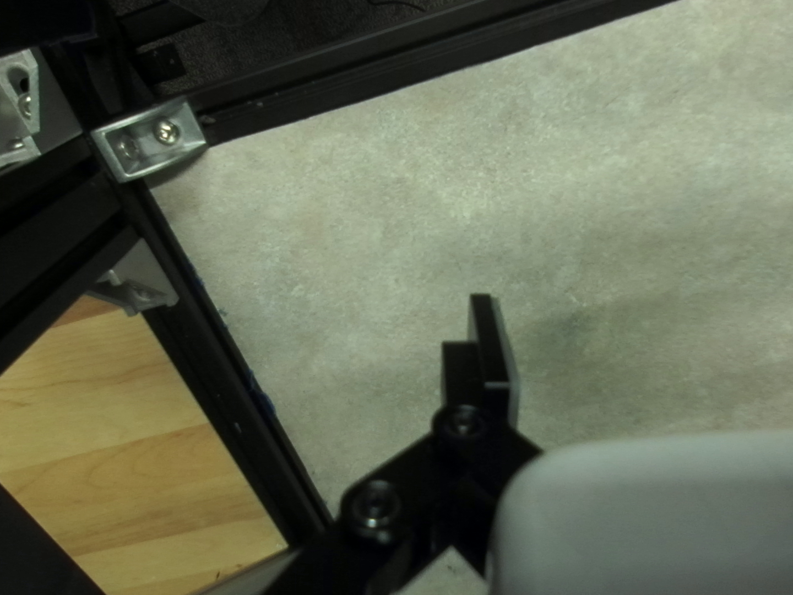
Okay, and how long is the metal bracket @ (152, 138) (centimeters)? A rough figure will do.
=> 3 cm
